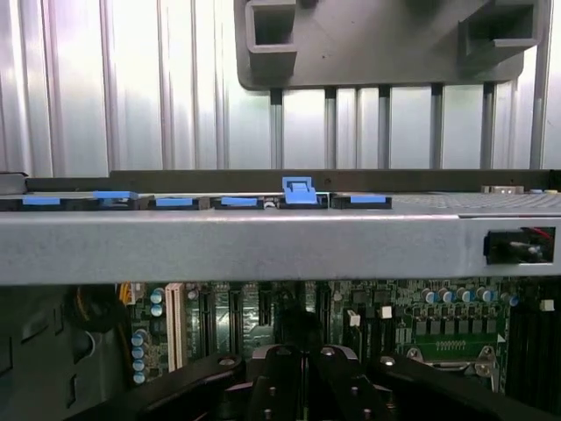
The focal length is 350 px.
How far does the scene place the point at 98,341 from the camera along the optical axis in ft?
0.66

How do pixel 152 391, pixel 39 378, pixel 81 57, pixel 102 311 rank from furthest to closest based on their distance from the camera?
pixel 81 57 > pixel 102 311 > pixel 39 378 > pixel 152 391

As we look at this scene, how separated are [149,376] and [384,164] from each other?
0.23 m

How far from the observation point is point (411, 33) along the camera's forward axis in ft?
0.80

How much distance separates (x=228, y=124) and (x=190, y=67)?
47mm

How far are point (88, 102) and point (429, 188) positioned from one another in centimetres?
24.7

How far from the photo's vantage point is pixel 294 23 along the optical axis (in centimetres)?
23.9

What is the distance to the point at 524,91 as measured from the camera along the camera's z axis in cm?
25.6

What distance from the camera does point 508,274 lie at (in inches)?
3.63

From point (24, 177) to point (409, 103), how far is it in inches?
10.99

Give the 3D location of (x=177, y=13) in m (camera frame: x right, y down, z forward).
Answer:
(-0.072, -0.141, 0.239)

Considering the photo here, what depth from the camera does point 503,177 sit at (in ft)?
0.80

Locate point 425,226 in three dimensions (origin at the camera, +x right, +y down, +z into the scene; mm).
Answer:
(38, 3, 89)

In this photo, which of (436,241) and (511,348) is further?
(511,348)

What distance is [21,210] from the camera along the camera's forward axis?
0.326 feet

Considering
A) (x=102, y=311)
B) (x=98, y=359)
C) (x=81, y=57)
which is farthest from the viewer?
(x=81, y=57)

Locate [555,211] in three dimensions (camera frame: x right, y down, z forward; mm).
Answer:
(77, -1, 95)

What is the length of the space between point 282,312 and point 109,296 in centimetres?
11.0

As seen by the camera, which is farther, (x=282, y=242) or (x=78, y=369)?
(x=78, y=369)

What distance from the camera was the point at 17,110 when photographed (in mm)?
237

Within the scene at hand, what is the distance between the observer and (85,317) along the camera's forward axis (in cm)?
17.7

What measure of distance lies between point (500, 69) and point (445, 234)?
226mm

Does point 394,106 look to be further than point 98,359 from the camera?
Yes
